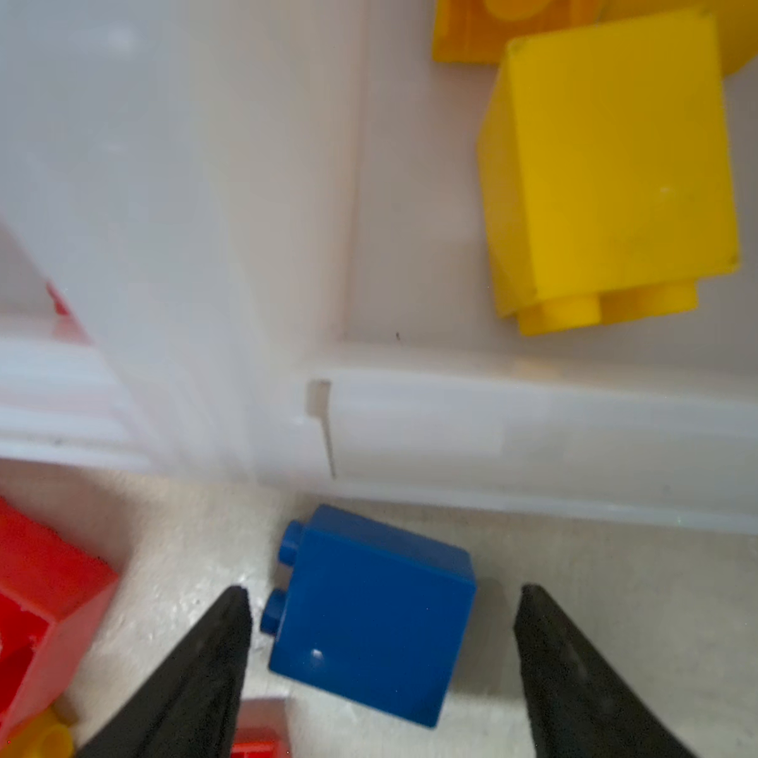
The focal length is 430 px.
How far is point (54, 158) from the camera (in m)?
0.033
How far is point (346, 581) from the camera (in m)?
0.093
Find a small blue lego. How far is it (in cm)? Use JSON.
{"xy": [369, 616], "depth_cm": 9.2}
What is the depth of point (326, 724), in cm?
11.1
